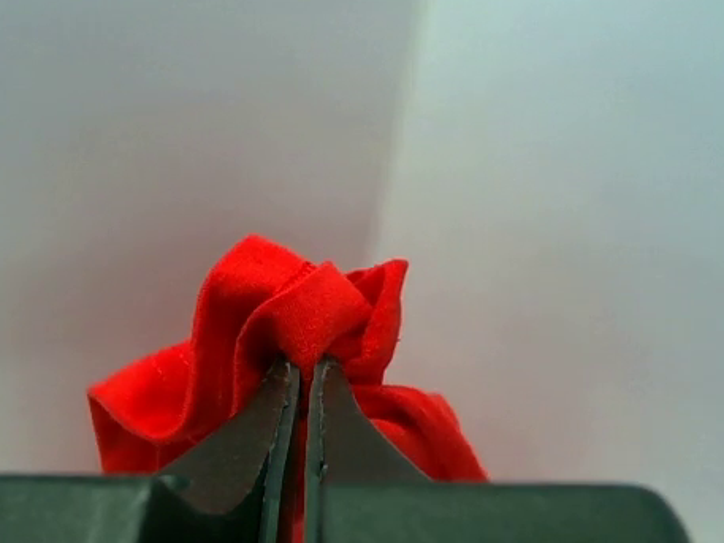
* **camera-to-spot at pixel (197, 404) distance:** 5.2 inches.
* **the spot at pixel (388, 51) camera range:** 13.2 inches.
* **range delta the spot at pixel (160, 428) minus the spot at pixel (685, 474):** -4.3 inches.
